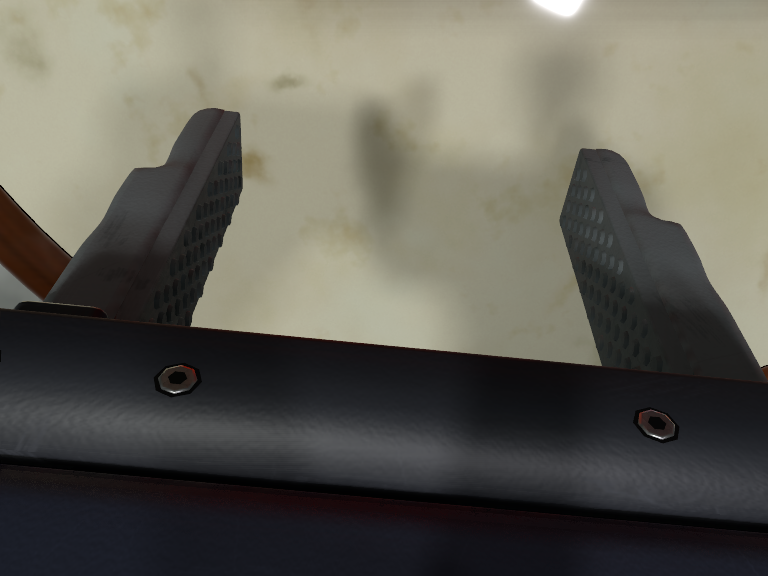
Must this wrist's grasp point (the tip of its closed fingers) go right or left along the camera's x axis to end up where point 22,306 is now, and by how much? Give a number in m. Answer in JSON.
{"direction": "left", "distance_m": 0.053}

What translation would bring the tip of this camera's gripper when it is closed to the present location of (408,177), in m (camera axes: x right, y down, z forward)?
(0.006, -0.023, 0.157)

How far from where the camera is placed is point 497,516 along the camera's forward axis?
2.47 inches

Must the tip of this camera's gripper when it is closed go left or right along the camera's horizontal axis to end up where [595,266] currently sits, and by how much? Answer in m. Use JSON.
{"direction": "right", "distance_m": 0.037}

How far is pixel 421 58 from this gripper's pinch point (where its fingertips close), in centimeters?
15.4

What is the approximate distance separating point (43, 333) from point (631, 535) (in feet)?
0.207

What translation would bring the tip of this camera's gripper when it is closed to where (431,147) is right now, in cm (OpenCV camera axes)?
(1.6, -3.5, 15.1)

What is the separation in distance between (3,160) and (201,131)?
0.745ft

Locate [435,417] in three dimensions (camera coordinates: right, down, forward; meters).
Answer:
(0.005, 0.013, 0.071)

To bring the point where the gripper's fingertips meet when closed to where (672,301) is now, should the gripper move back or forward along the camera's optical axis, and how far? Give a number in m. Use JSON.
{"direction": "back", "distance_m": 0.050}

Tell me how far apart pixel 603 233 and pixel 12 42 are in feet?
0.915

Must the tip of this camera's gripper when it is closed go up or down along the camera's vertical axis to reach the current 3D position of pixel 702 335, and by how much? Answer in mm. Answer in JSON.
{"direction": "down", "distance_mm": 35}

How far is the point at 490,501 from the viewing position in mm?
65

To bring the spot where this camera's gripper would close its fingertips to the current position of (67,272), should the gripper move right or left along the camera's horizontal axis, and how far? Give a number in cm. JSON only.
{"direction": "left", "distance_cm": 5.3}

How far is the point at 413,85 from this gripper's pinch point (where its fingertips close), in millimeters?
153

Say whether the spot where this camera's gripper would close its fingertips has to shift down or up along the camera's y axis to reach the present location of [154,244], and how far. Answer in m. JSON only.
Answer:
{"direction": "down", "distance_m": 0.021}

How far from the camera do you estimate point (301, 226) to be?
33.0 cm

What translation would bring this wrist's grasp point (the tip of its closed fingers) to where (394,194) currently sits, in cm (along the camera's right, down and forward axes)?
(0.0, -1.5, 16.1)

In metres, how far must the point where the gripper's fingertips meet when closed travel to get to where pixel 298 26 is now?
0.162

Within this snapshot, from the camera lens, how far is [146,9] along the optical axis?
0.293 m
